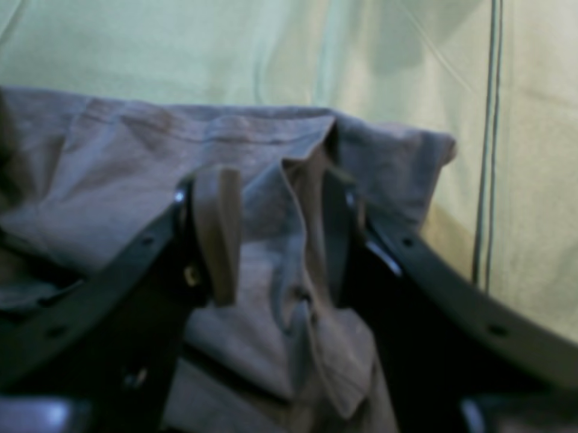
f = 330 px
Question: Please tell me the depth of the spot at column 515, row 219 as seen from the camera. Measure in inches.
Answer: about 8.5 in

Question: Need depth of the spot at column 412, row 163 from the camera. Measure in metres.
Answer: about 0.159 m

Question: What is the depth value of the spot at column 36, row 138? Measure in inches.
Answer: about 7.3 in

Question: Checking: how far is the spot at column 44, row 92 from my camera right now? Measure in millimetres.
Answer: about 211 mm

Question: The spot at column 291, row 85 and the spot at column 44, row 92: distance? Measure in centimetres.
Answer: about 16.5 cm

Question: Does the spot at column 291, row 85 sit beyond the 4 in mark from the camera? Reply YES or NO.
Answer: YES

